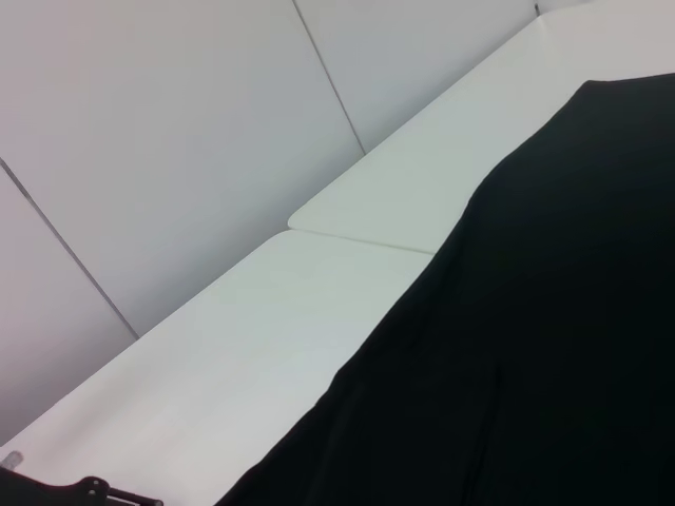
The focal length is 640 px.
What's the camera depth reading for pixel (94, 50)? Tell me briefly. The depth of pixel (94, 50) is 68.7 centimeters.
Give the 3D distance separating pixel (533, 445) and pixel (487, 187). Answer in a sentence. Pixel (487, 187) lies at a distance from pixel (533, 445) of about 32.9 centimeters.
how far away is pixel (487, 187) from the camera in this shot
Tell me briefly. The picture puts pixel (487, 187) at a depth of 63.6 centimeters.
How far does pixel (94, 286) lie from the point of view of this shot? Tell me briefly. From the lens, pixel (94, 286) is about 74.4 centimeters away.
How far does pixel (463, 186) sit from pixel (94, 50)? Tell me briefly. Between pixel (94, 50) and pixel (463, 186), the distance is 41.7 centimeters.
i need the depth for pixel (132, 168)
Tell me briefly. Along the camera's viewing axis, pixel (132, 168) is 73.7 centimeters out.
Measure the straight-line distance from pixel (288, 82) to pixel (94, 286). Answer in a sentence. A string stretched from pixel (288, 82) to pixel (94, 286) would measure 34.5 centimeters.
